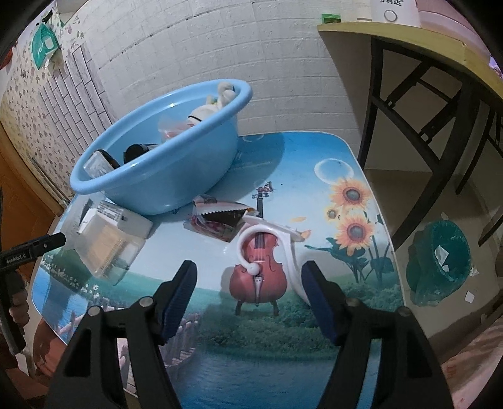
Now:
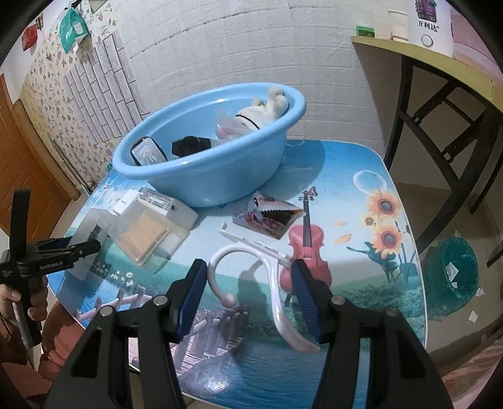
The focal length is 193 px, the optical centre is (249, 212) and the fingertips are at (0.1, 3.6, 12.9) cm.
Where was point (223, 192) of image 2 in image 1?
[173, 197]
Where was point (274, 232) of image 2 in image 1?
[222, 235]
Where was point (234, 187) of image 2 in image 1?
[182, 190]
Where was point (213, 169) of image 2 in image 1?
[155, 173]
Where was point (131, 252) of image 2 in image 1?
[96, 265]
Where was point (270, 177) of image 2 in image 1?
[222, 176]
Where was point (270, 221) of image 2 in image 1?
[214, 224]
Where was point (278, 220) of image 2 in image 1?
[224, 222]
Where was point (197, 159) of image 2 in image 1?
[135, 165]
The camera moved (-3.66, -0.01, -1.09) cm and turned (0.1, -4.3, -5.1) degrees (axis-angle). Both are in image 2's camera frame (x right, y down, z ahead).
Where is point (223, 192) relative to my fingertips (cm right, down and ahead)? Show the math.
In image 1: (173, 197)
Lens distortion: too large to triangulate
Depth by eye ≈ 20.1 cm
Right of the camera = (x - centre x) × depth / focal length = (223 - 249) × 20.1 / 193 = -2.7 cm
Down from the camera = (y - centre y) × depth / focal length = (192 - 212) × 20.1 / 193 = -2.1 cm
Offset = (right, down, depth) - fingertips = (-2.7, -2.1, 20.1) - (0.1, 3.6, 12.9) = (-2.8, -5.7, 7.2) cm
Between the fingers? no
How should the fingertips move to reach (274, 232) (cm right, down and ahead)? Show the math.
In image 1: (222, 235)
Lens distortion: small
Without the rotation = (222, 235) rotated by (-0.1, 4.3, 5.1) degrees = (235, 233)
Parallax in x = 235 - 274 = -39 px
Pixels from centre = 235 - 249 = -14 px
Depth = (focal length × move right - pixels from centre × move ahead) / parallax = (193 × (-3.66) - (-14) × (-1.09)) / (-39) = (-706.38 - 15.26) / (-39) = -721.64 / (-39) = 18.5 cm
Right of the camera = (x - centre x) × depth / focal length = (274 - 249) × 18.5 / 193 = 2.4 cm
Down from the camera = (y - centre y) × depth / focal length = (232 - 212) × 18.5 / 193 = 1.9 cm
Offset = (right, down, depth) - fingertips = (2.4, 1.9, 18.5) - (0.1, 3.6, 12.9) = (2.3, -1.7, 5.6) cm
Between the fingers? no
